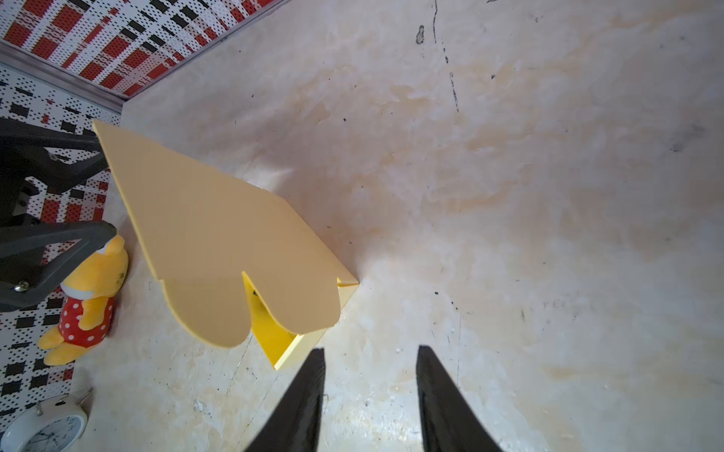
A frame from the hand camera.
the surface at column 185, row 364 camera distance - 373 mm.
the surface at column 632, row 141 to the surface at column 150, row 377 dist - 634 mm.
viewer distance to the surface at column 448, row 102 - 246 mm.
